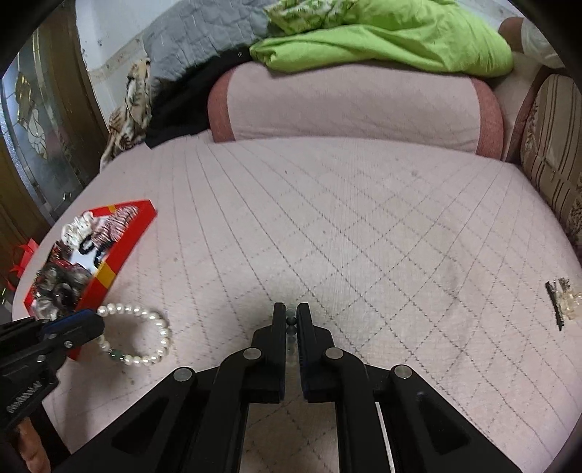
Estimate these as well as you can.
[request] camera to pixel (337, 312) distance pls
Give it in mm.
[reply] 177 mm.
[request] Depth of pixel (352, 328) from the viewer? Give it in mm.
[reply] 165 mm.
[request] Pixel (311, 258) is less than 300 mm from camera, true? Yes or no?
[reply] Yes.
[request] Checking: how far is pixel (337, 312) from pixel (439, 92)? Give it in mm.
[reply] 514 mm.
[request] 600 mm: is pixel (439, 92) farther than that from the camera? Yes or no?
[reply] No.
[request] Pixel (179, 142) nearer to the lens than pixel (303, 193)? Yes or no?
[reply] No.
[request] Camera-to-pixel (283, 181) range? Give it in mm.
[reply] 318 mm.
